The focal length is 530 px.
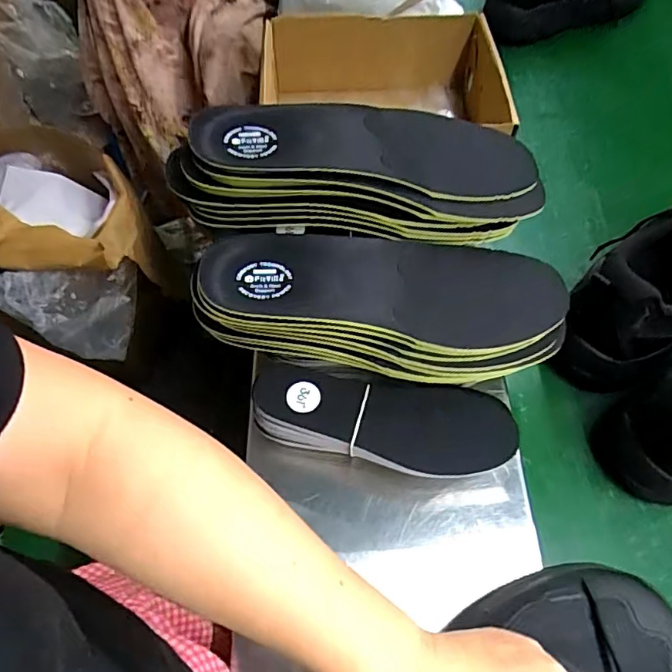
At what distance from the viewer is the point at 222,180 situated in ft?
1.358

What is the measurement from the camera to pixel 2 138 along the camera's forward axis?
1.090 meters

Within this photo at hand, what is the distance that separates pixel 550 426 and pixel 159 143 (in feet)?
2.841

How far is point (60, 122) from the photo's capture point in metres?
1.242

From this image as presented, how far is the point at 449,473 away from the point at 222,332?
0.210 m

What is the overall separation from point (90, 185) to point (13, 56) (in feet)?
1.057

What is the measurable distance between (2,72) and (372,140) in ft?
3.511

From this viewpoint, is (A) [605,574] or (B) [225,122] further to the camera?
(B) [225,122]

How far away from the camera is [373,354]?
1.374 feet

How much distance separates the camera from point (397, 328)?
0.401 metres

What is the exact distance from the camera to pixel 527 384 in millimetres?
511

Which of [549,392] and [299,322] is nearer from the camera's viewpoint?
[299,322]

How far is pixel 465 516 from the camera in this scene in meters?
0.438

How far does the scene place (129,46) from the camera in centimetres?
92.7

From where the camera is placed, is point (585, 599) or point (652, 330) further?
point (652, 330)

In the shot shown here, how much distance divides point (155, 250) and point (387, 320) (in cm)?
82.3

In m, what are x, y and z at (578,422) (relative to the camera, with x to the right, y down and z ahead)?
(0.230, 0.082, 0.504)

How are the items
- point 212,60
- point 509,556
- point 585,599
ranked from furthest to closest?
point 212,60 → point 509,556 → point 585,599

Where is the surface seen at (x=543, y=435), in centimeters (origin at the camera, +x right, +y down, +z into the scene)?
(19.3, 9.3, 49.6)

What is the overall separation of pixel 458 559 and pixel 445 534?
0.021m

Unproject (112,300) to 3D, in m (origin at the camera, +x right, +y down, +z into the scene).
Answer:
(-0.416, -0.067, 0.990)

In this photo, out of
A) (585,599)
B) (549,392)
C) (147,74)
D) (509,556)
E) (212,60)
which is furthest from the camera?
(147,74)

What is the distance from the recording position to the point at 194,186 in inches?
16.91
